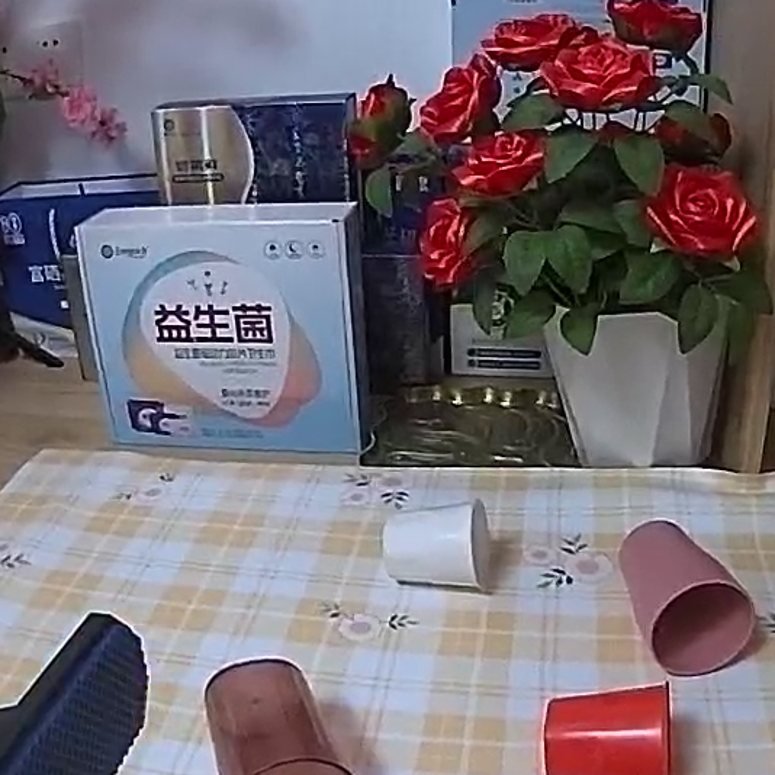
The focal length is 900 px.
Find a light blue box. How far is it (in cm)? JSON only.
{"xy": [218, 315], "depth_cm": 83.5}
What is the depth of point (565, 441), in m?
0.910
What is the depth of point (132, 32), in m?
1.020
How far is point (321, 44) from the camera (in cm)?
101.4
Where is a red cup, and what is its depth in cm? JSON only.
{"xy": [605, 740], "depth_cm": 44.5}
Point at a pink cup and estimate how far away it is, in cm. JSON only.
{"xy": [694, 616], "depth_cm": 59.3}
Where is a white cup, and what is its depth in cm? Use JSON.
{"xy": [428, 544], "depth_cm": 62.3}
